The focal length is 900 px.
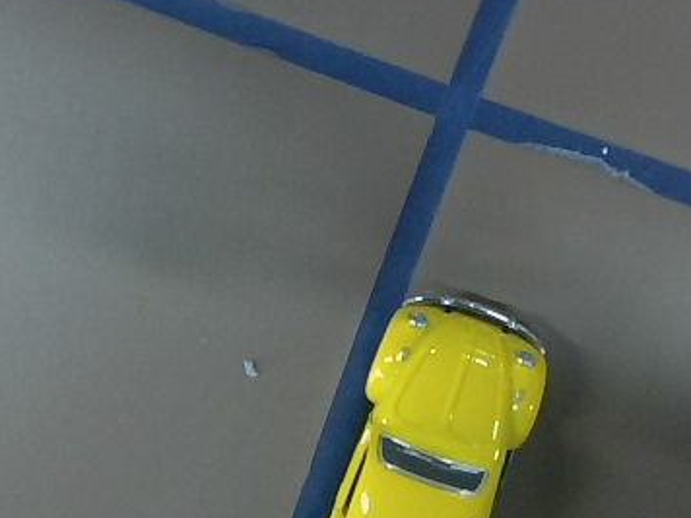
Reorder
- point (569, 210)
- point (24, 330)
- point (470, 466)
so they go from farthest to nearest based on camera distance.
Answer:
point (24, 330) > point (569, 210) > point (470, 466)

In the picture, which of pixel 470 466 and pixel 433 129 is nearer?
pixel 470 466

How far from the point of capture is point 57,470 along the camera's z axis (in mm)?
273

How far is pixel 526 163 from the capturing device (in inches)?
9.82

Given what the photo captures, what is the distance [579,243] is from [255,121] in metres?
0.098

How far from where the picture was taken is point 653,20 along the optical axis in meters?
0.243

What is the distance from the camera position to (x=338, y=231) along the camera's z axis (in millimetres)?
257

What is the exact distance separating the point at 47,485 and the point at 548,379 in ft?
0.496

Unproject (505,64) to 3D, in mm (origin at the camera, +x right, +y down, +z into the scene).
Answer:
(45, -54, 249)

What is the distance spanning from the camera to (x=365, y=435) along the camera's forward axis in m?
0.239

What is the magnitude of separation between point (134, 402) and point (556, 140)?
0.144 metres

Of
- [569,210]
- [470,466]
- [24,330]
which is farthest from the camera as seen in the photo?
[24,330]

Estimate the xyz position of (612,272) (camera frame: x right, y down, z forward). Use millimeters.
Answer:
(75, 4, 249)

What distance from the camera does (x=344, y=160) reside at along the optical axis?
255mm

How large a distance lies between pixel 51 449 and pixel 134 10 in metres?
0.131

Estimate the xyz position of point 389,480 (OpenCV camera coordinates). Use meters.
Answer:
(0.011, 0.056, 0.229)

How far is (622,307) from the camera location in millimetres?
249

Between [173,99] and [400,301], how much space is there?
0.285 feet

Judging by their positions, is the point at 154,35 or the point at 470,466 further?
the point at 154,35

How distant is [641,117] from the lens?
9.64 inches

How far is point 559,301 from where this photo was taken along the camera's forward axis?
0.251m

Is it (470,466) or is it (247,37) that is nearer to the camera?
(470,466)

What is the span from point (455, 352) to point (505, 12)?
96 mm
